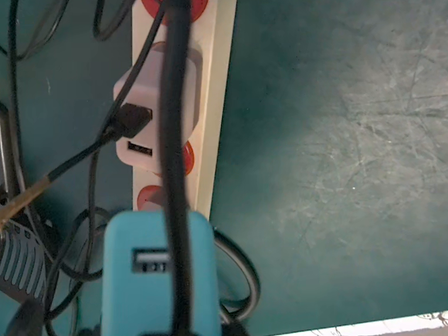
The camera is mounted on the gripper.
Which is nearer in depth, the spot at pixel (32,153) or the blue adapter at (157,287)? Tell me briefly.
The blue adapter at (157,287), by the look of it.

Which is nearer in depth, the spot at pixel (308,261) or the spot at pixel (367,51)? Tell me briefly.
The spot at pixel (367,51), by the look of it.

Which is nearer in depth, the spot at pixel (384,256) or the spot at pixel (15,140)? Tell me briefly.
The spot at pixel (384,256), by the look of it.

